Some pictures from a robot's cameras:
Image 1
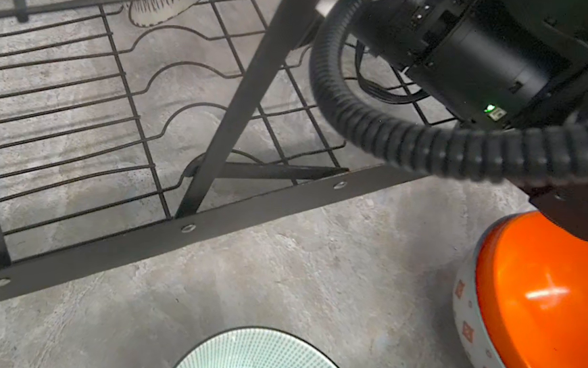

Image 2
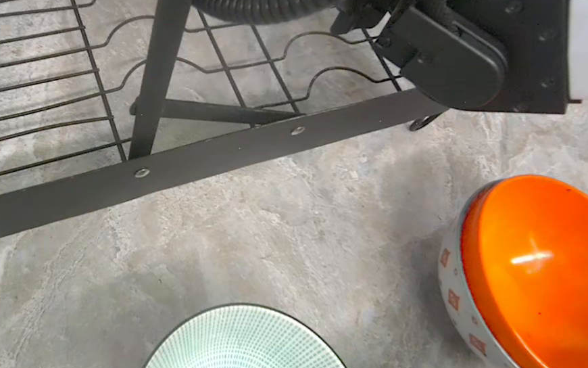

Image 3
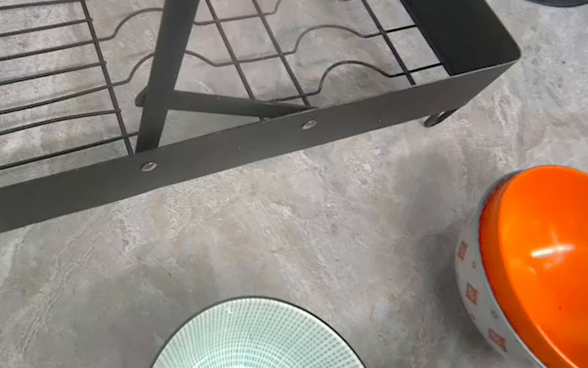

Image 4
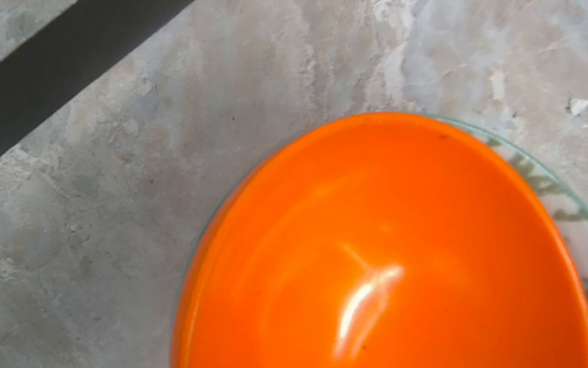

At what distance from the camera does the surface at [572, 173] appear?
The surface at [572, 173] sits about 0.205 meters away.
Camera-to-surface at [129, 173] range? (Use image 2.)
Roughly 0.223 meters.
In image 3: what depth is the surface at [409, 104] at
It's about 0.312 meters away.
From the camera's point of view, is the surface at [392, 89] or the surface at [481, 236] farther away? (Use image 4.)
I think the surface at [392, 89].
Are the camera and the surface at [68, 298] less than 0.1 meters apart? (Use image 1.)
No.
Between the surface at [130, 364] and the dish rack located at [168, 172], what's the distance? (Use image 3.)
About 0.098 meters apart.
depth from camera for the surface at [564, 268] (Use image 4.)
Roughly 0.138 meters.
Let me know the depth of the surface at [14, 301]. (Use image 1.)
I'd say 0.238 meters.
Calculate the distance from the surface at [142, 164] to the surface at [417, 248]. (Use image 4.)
Close to 0.100 meters.
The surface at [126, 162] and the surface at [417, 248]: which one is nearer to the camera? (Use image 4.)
I'd say the surface at [417, 248].
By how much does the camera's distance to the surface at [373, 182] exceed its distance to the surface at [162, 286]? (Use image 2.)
Roughly 0.091 meters farther from the camera.
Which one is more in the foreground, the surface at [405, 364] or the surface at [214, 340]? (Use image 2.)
The closer one is the surface at [214, 340].
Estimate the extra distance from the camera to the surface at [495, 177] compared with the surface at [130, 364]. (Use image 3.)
Roughly 0.151 meters.
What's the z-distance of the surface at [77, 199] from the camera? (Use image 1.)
Depth: 0.273 meters.
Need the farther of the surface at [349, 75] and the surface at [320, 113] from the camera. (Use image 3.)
It's the surface at [349, 75].
